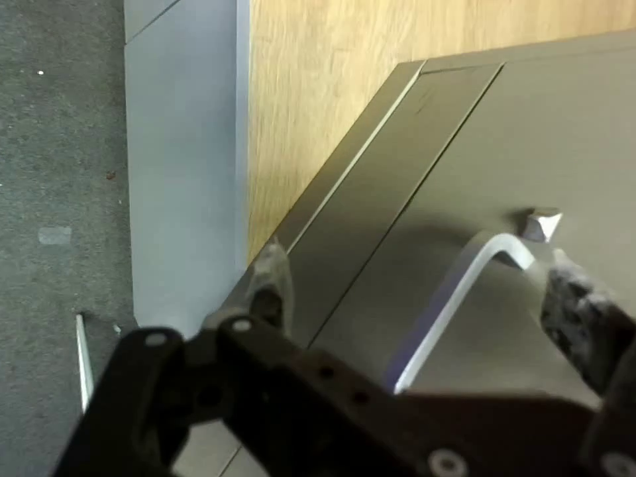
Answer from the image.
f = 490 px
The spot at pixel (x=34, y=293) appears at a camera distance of 1.161 meters.
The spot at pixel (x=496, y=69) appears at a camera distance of 0.355 meters.
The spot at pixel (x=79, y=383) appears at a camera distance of 1.268 meters.
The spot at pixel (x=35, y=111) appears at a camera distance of 1.081 meters.
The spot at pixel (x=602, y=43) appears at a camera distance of 0.287 meters.
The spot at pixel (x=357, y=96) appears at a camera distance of 0.472 meters.
